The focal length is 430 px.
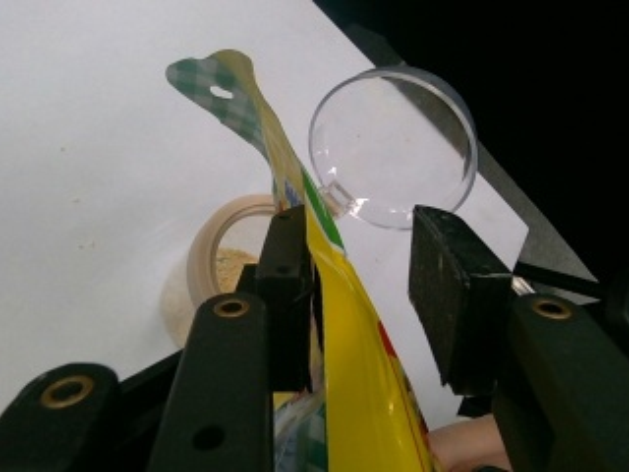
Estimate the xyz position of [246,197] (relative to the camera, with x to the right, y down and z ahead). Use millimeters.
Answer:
(-34, -19, 216)

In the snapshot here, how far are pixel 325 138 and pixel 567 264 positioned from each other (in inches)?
62.42

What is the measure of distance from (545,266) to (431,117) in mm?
1514

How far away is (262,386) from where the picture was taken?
0.189 ft

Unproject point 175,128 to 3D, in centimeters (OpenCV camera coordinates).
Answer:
(-10.1, -7.9, 31.3)

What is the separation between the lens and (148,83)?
315mm

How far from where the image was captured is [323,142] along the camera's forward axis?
21.0cm

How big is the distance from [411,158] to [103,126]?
0.690ft

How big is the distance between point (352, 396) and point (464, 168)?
141 millimetres

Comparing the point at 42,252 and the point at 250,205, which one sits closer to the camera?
the point at 250,205

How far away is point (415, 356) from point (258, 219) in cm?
16.8

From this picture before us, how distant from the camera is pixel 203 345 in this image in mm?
65

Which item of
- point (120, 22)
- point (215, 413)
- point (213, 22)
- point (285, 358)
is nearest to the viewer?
point (215, 413)

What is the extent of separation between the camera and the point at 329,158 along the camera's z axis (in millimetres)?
214

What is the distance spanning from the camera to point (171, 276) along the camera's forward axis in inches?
10.91

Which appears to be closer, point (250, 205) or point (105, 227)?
point (250, 205)

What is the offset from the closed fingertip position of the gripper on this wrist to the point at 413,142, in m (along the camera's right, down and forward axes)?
(0.035, -0.045, 0.086)

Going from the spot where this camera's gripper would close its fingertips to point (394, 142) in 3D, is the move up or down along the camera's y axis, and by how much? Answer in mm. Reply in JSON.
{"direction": "up", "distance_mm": 47}

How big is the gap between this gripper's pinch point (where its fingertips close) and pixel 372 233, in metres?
0.258

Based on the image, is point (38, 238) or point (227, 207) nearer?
point (227, 207)

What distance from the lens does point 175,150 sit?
0.307m

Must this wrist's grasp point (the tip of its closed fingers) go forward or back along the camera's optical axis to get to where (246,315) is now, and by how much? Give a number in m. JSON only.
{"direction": "back", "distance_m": 0.039}

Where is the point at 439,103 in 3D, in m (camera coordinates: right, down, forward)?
(0.052, -0.055, 0.176)

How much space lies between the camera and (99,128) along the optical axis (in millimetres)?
287

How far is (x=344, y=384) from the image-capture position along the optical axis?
73 millimetres

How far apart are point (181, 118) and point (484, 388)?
11.59 inches

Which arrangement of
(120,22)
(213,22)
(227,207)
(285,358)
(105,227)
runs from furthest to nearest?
(213,22)
(120,22)
(105,227)
(227,207)
(285,358)
